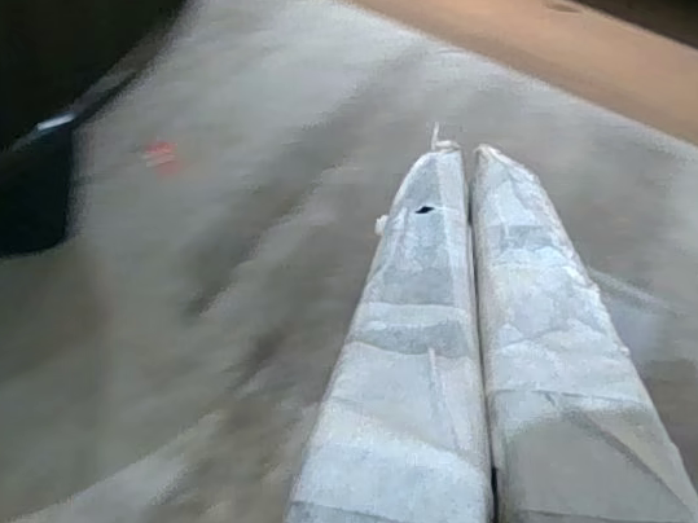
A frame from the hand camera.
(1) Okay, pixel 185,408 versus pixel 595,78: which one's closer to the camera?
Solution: pixel 185,408
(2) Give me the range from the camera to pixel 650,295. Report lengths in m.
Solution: 1.06
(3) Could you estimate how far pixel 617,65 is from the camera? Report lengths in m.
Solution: 1.45
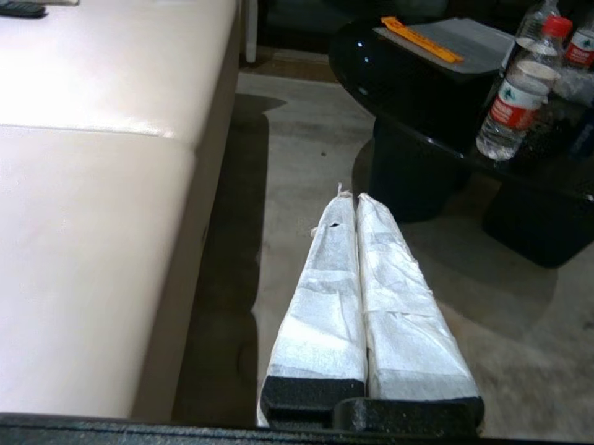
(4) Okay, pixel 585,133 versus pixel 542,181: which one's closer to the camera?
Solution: pixel 542,181
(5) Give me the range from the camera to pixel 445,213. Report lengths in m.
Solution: 1.22
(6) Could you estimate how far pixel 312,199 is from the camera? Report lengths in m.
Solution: 1.21
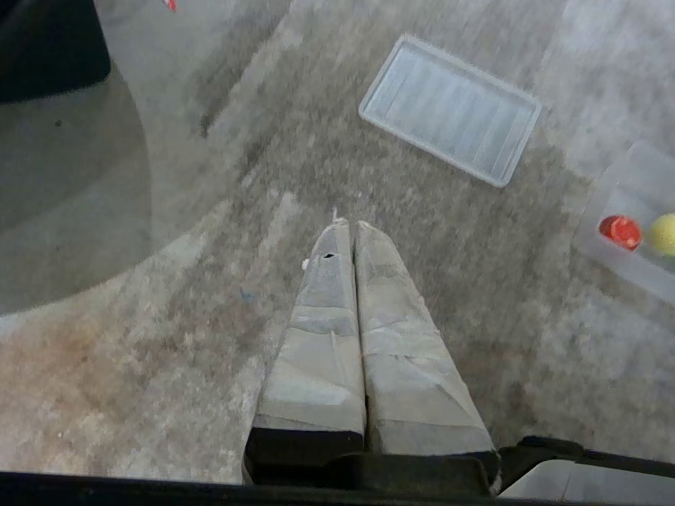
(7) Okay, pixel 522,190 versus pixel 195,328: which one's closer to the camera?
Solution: pixel 195,328
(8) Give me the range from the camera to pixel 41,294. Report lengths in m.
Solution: 0.63
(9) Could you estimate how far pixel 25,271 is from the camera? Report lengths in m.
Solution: 0.64
